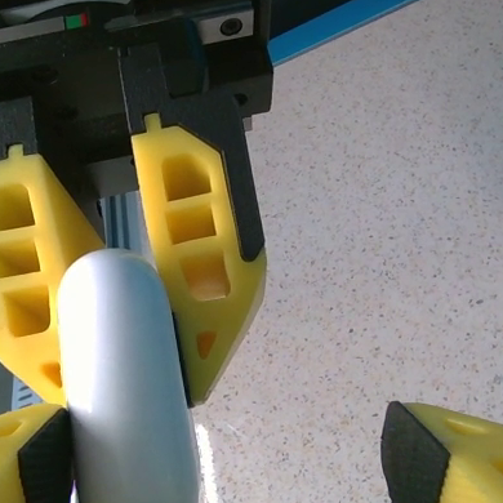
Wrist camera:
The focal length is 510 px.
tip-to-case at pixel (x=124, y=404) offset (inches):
0.7 left; 0.3 up; 0.1 back
